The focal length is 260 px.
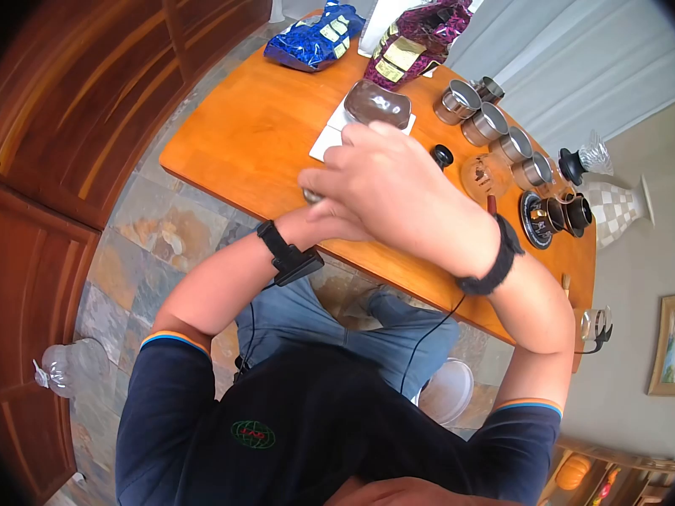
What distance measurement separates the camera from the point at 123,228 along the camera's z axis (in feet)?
3.079

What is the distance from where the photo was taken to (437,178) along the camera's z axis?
180 mm

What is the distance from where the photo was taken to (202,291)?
0.271 m

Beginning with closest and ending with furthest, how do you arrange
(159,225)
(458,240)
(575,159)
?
1. (458,240)
2. (575,159)
3. (159,225)

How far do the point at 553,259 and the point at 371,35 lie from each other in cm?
69.7

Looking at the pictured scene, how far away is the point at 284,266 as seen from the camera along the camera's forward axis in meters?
0.308

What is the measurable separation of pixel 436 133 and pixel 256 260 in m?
0.431

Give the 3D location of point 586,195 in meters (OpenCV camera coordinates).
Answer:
(1.400, -0.336, 0.922)

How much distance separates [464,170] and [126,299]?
1.364 metres

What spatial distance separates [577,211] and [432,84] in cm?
55.9

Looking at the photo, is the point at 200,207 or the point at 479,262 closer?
the point at 479,262

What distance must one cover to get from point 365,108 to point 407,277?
287 millimetres

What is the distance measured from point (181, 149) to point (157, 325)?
27.6cm

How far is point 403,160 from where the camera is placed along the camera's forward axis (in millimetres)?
173

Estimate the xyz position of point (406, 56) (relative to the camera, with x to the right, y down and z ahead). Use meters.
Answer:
(0.116, -0.347, 0.348)

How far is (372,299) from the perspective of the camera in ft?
3.448

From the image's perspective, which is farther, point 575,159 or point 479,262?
point 575,159

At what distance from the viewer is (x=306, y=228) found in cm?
29.6

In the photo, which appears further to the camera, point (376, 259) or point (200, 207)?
point (200, 207)

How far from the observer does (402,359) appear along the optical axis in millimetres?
556

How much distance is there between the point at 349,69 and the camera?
1.458 feet

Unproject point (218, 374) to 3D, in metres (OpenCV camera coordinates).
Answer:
(-0.522, 0.526, 0.960)

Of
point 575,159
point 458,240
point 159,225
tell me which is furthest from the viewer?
point 159,225
